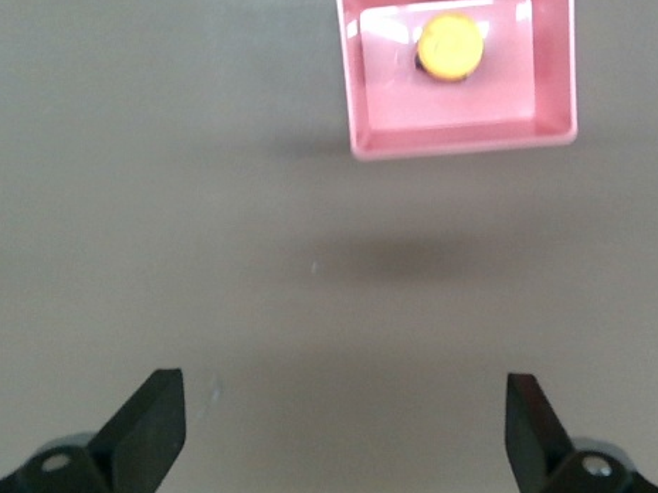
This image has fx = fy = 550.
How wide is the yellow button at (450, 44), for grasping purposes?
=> 3.9 cm.
